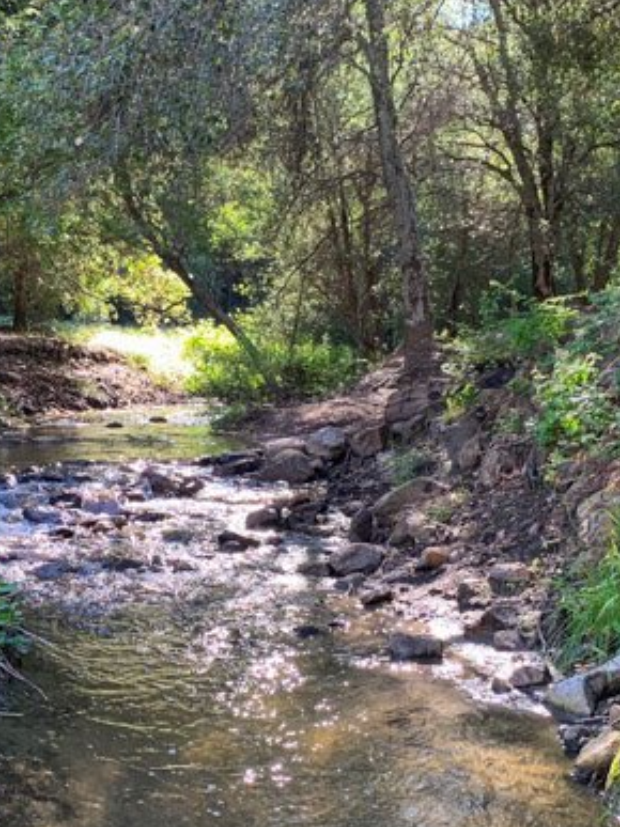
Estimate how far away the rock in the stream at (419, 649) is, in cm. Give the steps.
Endpoints: (386, 645), (443, 652)
Actual size ~ 32.6 cm
Size in the image = sqrt((443 - 386)**2 + (652 - 645)**2) = 57 px
Focal length ~ 1060 px
Depth = focal length * actual size / size in the image = 1060 * 32.6 / 57 = 606.2 cm
